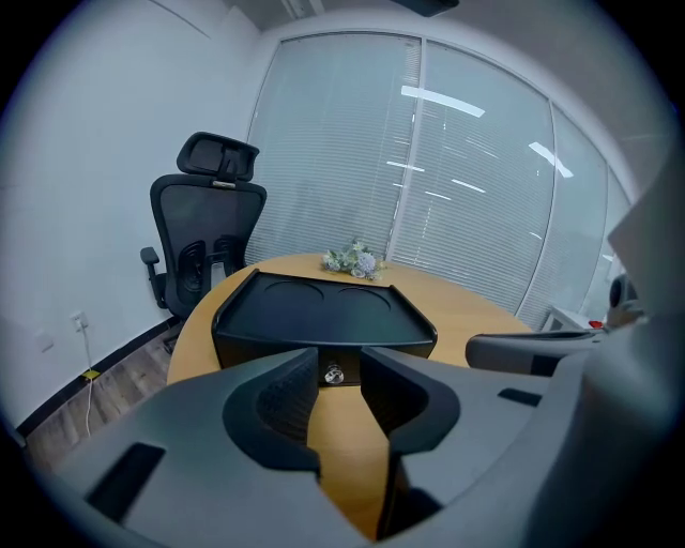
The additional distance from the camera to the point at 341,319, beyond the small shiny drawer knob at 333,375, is 4 centimetres.
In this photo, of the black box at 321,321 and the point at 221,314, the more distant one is the black box at 321,321.
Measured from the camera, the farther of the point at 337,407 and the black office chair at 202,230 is the black office chair at 202,230.
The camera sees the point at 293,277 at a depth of 24 centimetres.
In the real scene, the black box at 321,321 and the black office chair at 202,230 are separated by 68 centimetres, point to point.
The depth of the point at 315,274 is 45 centimetres.
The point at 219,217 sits 55 centimetres from the camera.
